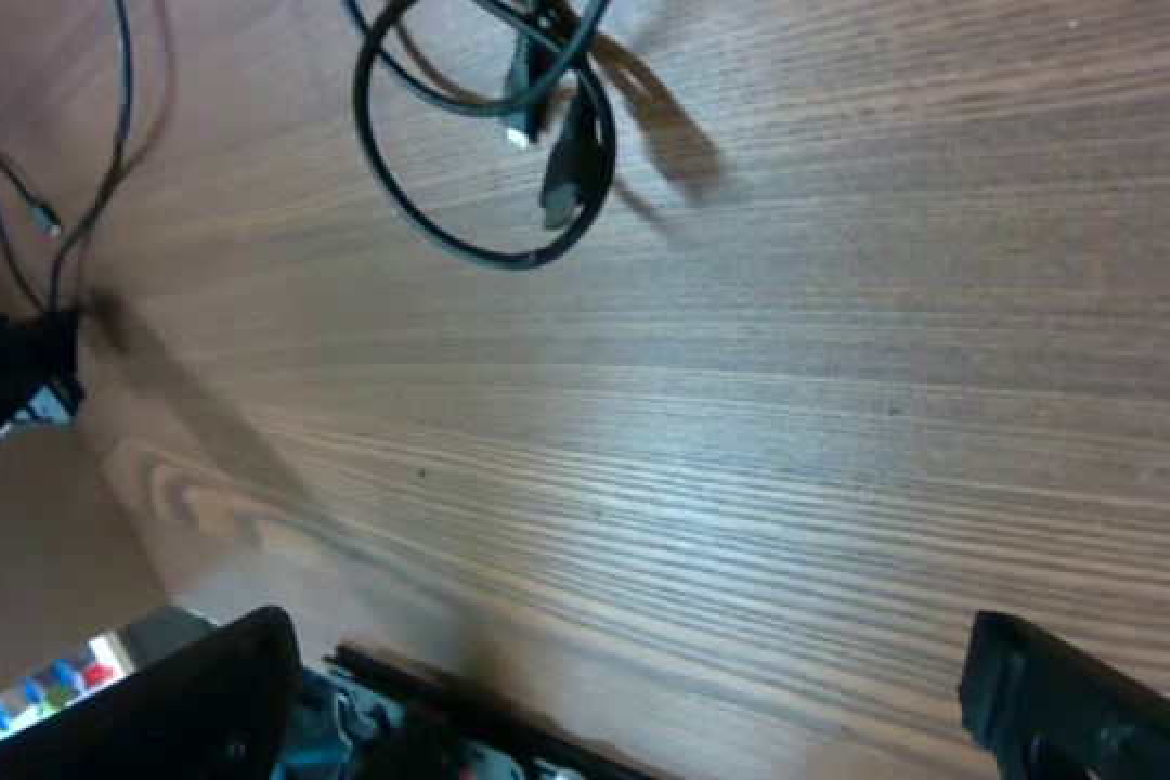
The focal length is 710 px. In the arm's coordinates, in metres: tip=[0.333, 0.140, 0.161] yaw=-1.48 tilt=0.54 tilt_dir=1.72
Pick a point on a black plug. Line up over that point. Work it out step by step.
Black plug: pixel (575, 170)
Spot straight below the gripper: (916, 296)
Offset right in the image ≈ -0.106 m
Offset up in the image ≈ 0.036 m
Image right, in the arm's axes = (cos(yaw), sin(yaw)) = (cos(-1.48), sin(-1.48)) = (0.091, -0.996)
Image up, in the arm's axes = (-sin(yaw), cos(yaw)) = (0.996, 0.091)
Move = offset right · image right + offset up · image up = -0.106 · (0.091, -0.996) + 0.036 · (0.996, 0.091) = (0.026, 0.109) m
Target = tip + move = (0.333, 0.140) + (0.026, 0.109) = (0.359, 0.249) m
Length of the move = √(0.026² + 0.109²) = 0.112 m
Lined up before the move (within 0.02 m)? 0.112 ≥ 0.02, so no
